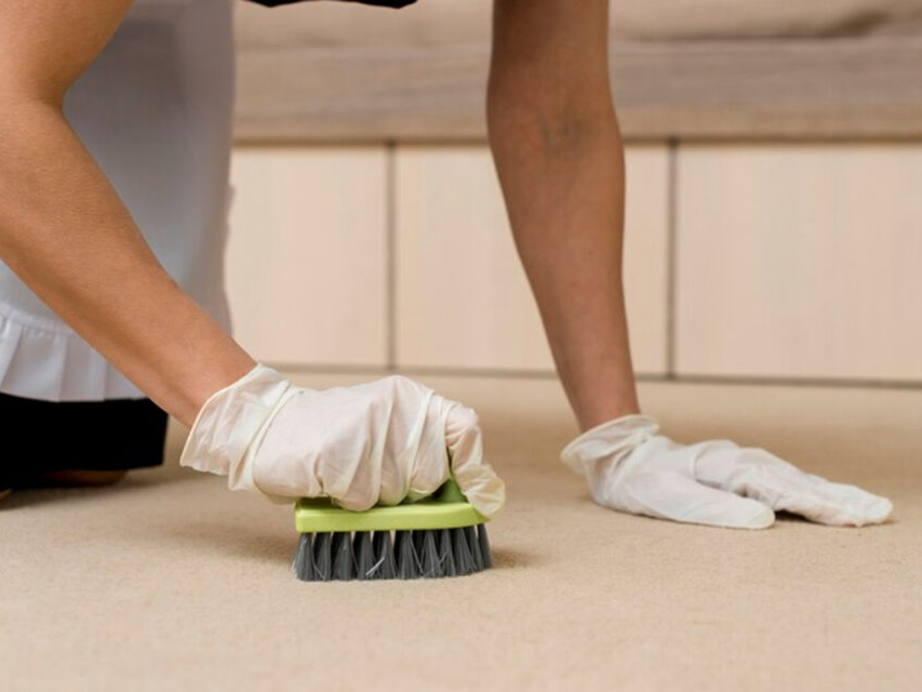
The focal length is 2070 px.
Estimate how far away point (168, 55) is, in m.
1.488
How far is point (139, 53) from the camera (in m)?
1.477
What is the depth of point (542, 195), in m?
1.457
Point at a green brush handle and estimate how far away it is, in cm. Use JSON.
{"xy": [388, 517], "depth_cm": 115.7}
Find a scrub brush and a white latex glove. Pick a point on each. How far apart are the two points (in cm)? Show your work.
Scrub brush: at (391, 540), depth ≈ 118.5 cm
White latex glove: at (707, 479), depth ≈ 138.0 cm
Gap in the image plane ≈ 19.9 cm
Depth gap = 138.0 - 118.5 = 19.5 cm
Total distance = √(gap in the image plane² + depth gap²) = √(19.9² + 19.5²) = 27.9 cm
